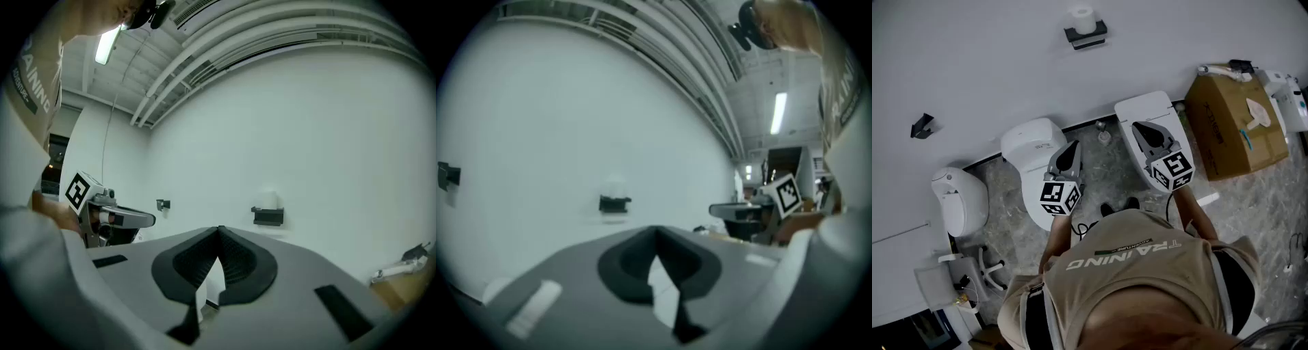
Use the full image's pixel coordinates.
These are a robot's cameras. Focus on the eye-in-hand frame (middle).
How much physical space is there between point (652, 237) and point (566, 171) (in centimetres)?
63.0

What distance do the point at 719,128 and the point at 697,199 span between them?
1980 millimetres

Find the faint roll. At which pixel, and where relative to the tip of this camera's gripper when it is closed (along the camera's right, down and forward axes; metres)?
(614, 184), offset (-0.248, 0.005, 0.478)

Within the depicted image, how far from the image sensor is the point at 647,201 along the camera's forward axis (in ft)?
2.774

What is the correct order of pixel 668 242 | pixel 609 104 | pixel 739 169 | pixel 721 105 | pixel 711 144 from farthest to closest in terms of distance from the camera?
1. pixel 739 169
2. pixel 711 144
3. pixel 721 105
4. pixel 609 104
5. pixel 668 242

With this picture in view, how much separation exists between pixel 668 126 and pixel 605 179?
87.9 centimetres

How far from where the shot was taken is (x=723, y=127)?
213.3 centimetres

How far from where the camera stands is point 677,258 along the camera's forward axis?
6.7cm

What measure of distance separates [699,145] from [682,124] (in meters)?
0.518

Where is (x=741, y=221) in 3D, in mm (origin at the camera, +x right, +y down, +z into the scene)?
(152, 82, 140)

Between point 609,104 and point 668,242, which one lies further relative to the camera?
point 609,104

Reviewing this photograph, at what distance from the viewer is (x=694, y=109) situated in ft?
5.353

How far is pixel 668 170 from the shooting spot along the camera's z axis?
1031 mm

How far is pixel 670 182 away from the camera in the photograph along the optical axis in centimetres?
104.2

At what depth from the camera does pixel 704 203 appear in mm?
1605

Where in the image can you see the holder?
(614, 203)

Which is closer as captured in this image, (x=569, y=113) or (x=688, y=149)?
(x=569, y=113)

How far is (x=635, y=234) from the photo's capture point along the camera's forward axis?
8.5 cm

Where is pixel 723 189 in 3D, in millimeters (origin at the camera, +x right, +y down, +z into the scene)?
(1949, 412, 2585)
